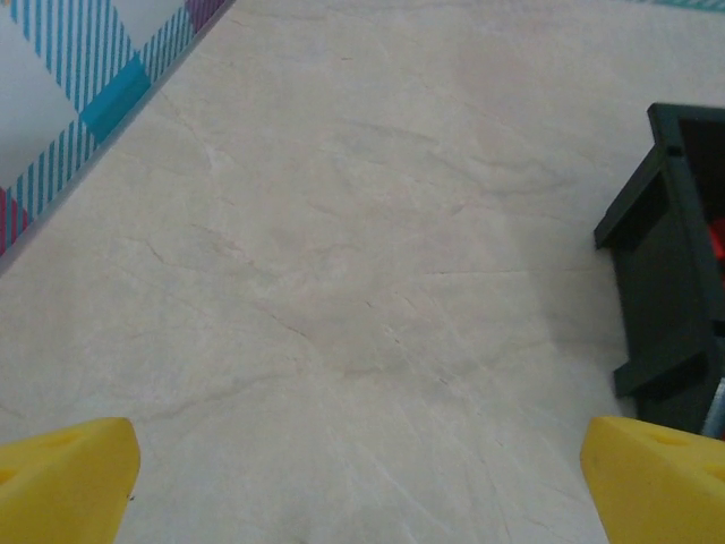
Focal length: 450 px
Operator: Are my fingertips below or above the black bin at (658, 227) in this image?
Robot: below
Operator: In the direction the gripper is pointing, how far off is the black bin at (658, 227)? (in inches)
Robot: 5.2 inches
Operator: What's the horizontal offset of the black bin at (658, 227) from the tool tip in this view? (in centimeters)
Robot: 14.6 centimeters right
